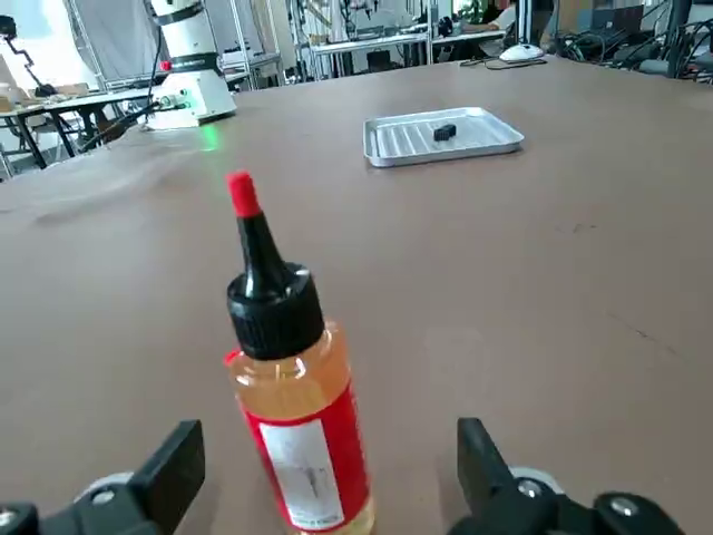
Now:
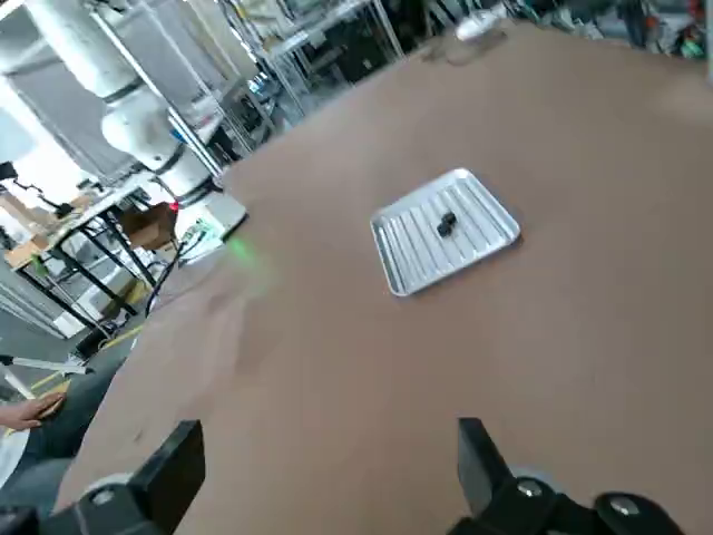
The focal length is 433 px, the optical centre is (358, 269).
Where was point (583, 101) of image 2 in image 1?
[613, 96]
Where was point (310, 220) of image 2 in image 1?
[299, 123]
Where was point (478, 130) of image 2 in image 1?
[500, 99]
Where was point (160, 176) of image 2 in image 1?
[164, 27]
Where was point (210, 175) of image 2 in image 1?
[215, 53]
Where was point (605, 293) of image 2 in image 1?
[607, 188]
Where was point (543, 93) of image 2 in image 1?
[573, 89]
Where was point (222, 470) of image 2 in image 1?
[84, 247]
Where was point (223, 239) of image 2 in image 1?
[200, 121]
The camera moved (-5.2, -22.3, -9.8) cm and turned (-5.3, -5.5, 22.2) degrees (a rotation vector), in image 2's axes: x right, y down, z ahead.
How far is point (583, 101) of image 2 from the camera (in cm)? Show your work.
Same point in image 1: (613, 96)
Lens distortion: small
With the camera's turn undone = (613, 96) rotated by (5.3, 5.5, -22.2) degrees = (583, -67)
Parallax in y = -67 - 101 = -168 px
Pixels from centre = -67 - 269 = -336 px
Depth = (focal length * move down - pixels from centre * move ahead) / parallax = (433 * (-22.3) - (-336) * (-9.8)) / (-168) = (-9655.9 - 3292.8) / (-168) = -12948.7 / (-168) = 77.1 cm
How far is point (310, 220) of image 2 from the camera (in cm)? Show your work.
Same point in image 1: (299, 123)
Lens distortion: small
With the camera's turn undone = (299, 123) rotated by (5.3, 5.5, -22.2) degrees = (279, 107)
Parallax in y = 107 - 220 = -113 px
Pixels from centre = 107 - 269 = -162 px
Depth = (focal length * move down - pixels from centre * move ahead) / parallax = (433 * (-22.3) - (-162) * (-9.8)) / (-113) = (-9655.9 - 1587.6) / (-113) = -11243.5 / (-113) = 99.5 cm
